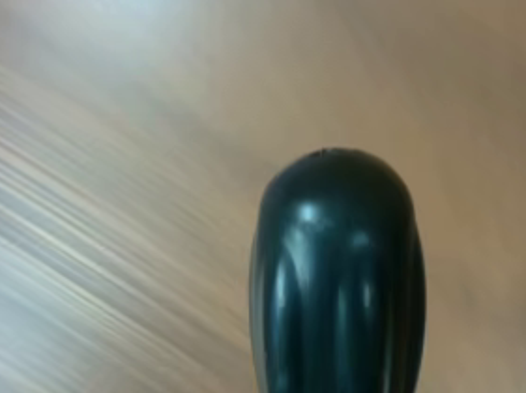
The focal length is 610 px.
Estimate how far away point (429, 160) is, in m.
0.179
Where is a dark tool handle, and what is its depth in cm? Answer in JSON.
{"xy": [336, 253], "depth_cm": 6.4}
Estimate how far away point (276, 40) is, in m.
0.179
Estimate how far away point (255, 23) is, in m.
0.179
